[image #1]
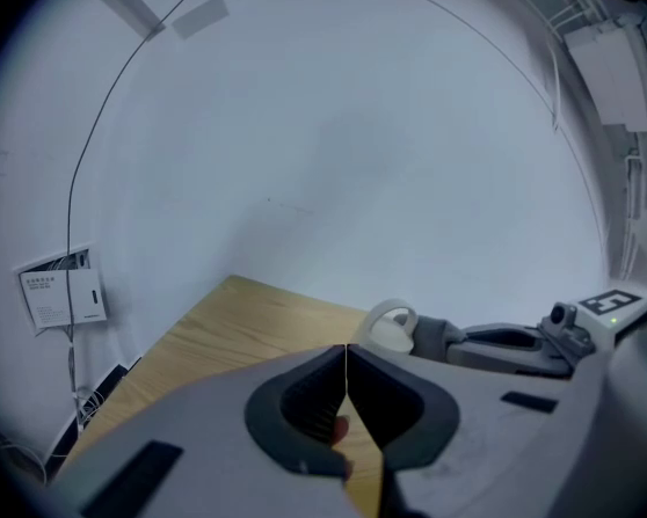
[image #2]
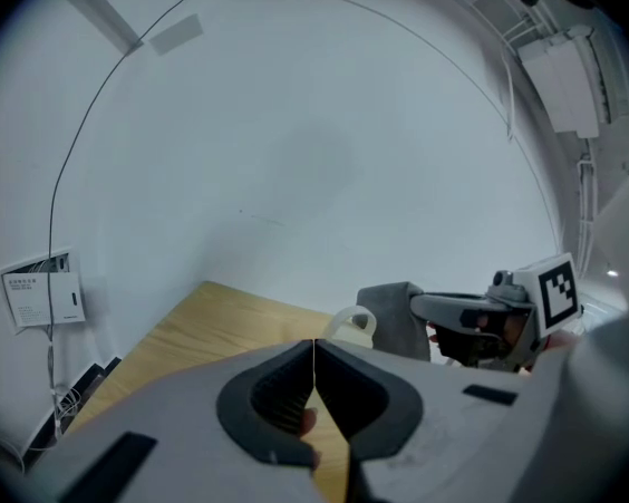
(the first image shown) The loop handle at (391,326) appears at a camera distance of 157 mm.
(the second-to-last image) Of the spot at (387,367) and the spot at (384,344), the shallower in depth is the spot at (387,367).
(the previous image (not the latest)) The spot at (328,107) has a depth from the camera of 388 mm.
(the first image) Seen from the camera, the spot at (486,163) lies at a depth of 425 mm.
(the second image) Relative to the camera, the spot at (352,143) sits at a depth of 468 mm.
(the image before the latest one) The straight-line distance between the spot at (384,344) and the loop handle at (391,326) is 22 mm.
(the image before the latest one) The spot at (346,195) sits 458 mm from the camera.
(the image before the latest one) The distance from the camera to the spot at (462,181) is 445 mm.
